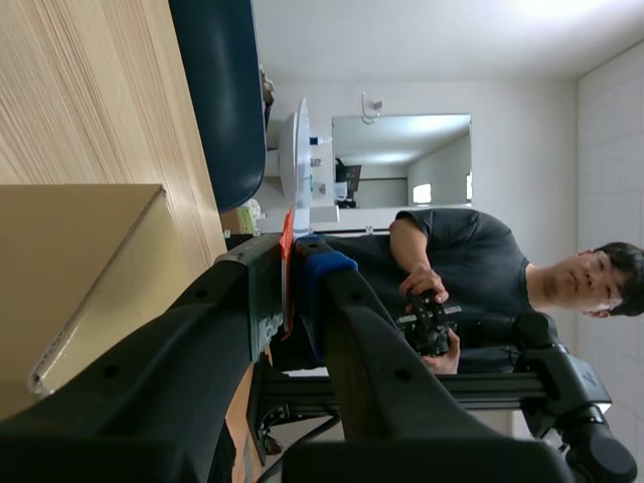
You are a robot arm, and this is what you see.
Query: how far away is the person located at column 472, row 271 from the camera in this shot
Give it in cm.
Result: 107.0
Query: What depth does the camera see the point at column 51, row 78 at (cm)?
Result: 25.1
Query: Please tell me the depth of the cardboard box located at column 79, row 262 as seen from the camera. Give it in cm.
Result: 13.2
Query: Depth comparison between the point at column 381, row 218 and the point at column 42, row 144: which is farther?
Result: point at column 381, row 218
Query: How much distance separates the camera from the point at column 626, row 94 (cm)?
Result: 214.0
Query: What's the spatial distance between the cardboard box located at column 79, row 262 and the person located at column 472, row 271 (cm)?
Result: 105.6
Query: If I drew a straight line from the point at column 51, row 78 to the point at column 381, row 218, how long would it be (cm)?
Result: 248.7
